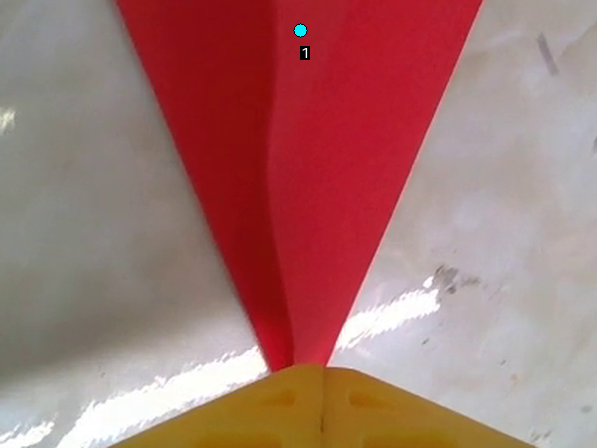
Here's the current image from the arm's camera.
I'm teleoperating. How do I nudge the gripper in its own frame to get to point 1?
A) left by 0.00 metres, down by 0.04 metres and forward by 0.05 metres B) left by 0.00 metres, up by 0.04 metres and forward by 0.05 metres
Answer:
B
